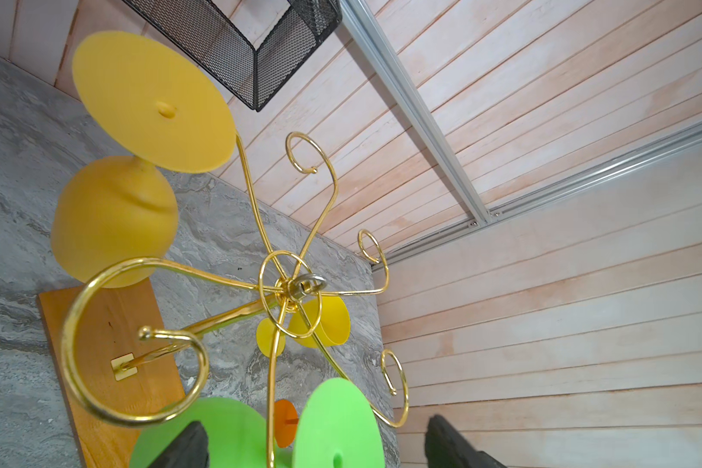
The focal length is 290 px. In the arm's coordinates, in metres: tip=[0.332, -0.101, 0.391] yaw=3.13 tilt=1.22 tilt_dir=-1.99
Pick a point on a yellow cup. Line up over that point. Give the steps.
Yellow cup: pixel (334, 327)
Going straight down, the gripper lands at: (58, 454)
Offset right in the image ≈ 0.299 m
Offset up in the image ≈ 0.180 m
Image right, in the arm's axes = (cos(yaw), sin(yaw)) = (cos(3.13), sin(3.13)) = (-1.000, 0.012)
Image up, in the arm's axes = (-sin(yaw), cos(yaw)) = (-0.012, -1.000)
Move = offset right × image right + offset up × image up = 0.299 × (-1.000, 0.012) + 0.180 × (-0.012, -1.000) = (-0.301, -0.176) m
Target = tip + move = (0.332, -0.101) + (-0.301, -0.176) = (0.031, -0.277) m
Distance to move = √((-0.301)² + (-0.176)²) = 0.349 m
Lined up before moving (within 0.02 m)? 0.349 ≥ 0.02, so no
